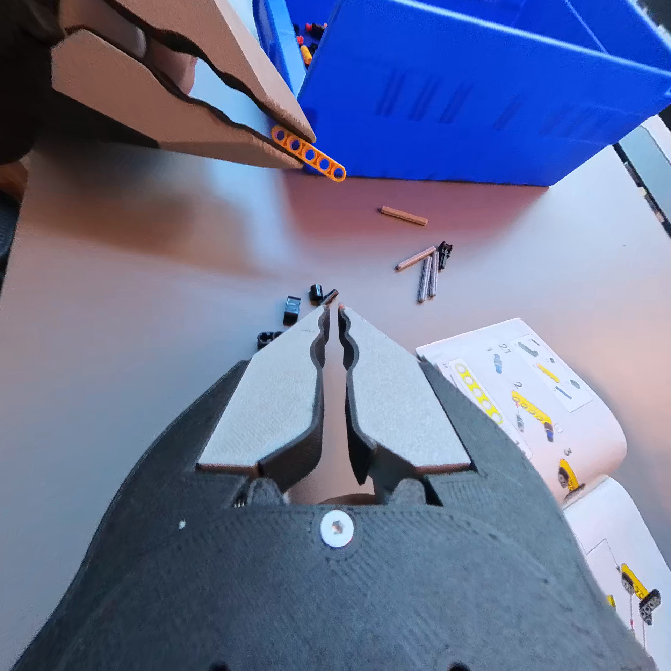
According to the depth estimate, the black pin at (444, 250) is 21.5 centimetres from the camera.
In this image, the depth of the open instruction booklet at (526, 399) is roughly 16.9 centimetres.
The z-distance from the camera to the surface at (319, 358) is 11.2 centimetres.
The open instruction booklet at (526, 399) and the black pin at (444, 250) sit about 11.7 centimetres from each other.
